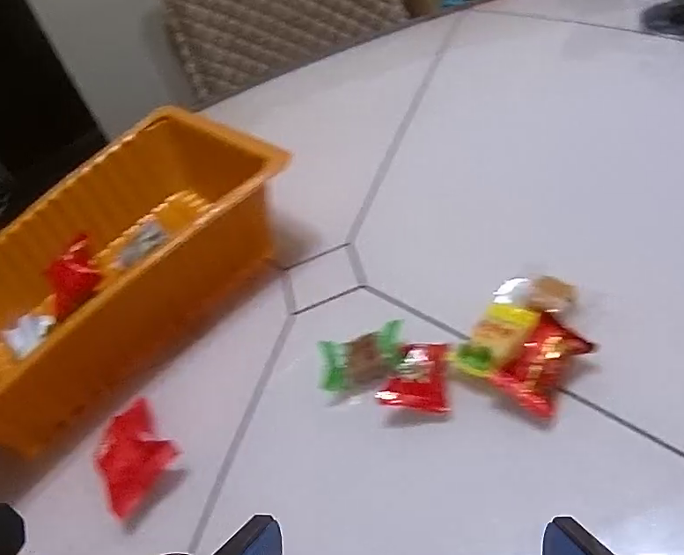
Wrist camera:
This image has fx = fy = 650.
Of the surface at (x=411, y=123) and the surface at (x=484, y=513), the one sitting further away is the surface at (x=411, y=123).
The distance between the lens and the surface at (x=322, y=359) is 36 cm.
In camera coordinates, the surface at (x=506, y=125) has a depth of 47 cm.
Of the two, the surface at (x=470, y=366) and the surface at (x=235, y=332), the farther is the surface at (x=235, y=332).
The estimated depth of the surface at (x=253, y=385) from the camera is 36 cm.
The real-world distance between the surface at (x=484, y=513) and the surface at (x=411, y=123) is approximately 34 cm.
